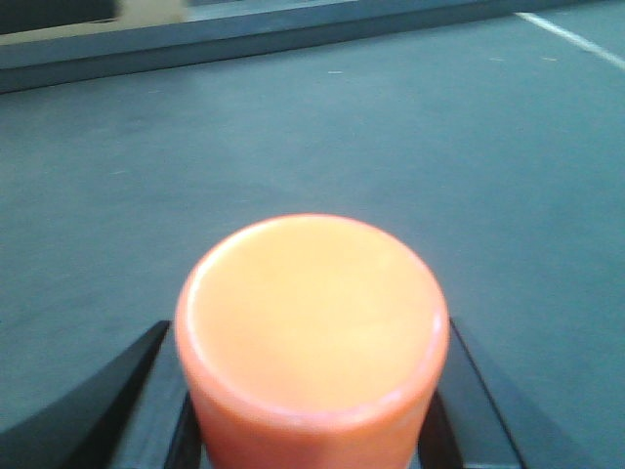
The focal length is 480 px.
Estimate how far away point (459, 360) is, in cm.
9.3
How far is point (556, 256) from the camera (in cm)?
52.9
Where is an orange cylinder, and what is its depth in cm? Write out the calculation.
Pixel: (313, 321)
Endpoints: (177, 341), (447, 341)
Size in the image = 447 - 177 = 270 px
True size ≈ 4.6 cm
Distance from the camera = focal length · true size / size in the image = 480 · 4.6 / 270 = 8.2 cm
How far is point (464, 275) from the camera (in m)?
0.512
